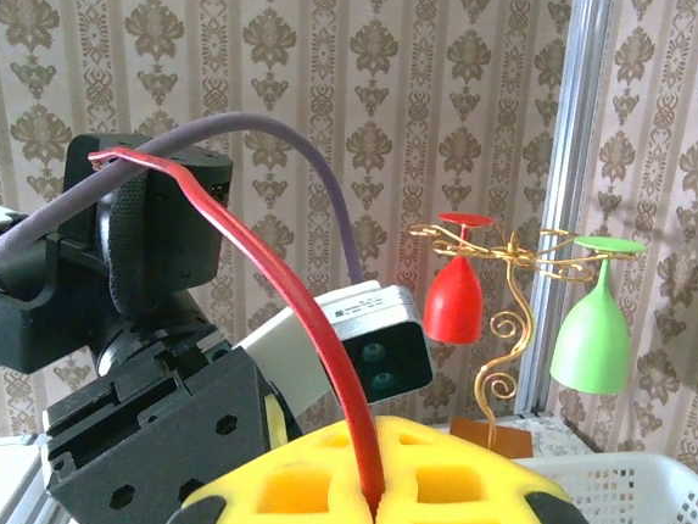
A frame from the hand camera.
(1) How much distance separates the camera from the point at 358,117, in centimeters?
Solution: 67.2 centimeters
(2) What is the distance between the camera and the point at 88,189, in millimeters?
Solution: 182 millimeters
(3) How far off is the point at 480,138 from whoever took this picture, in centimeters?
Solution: 71.3 centimeters
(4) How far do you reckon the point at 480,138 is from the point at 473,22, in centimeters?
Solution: 16.2 centimeters
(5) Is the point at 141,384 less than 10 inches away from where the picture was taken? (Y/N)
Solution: Y
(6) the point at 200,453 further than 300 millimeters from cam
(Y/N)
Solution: N
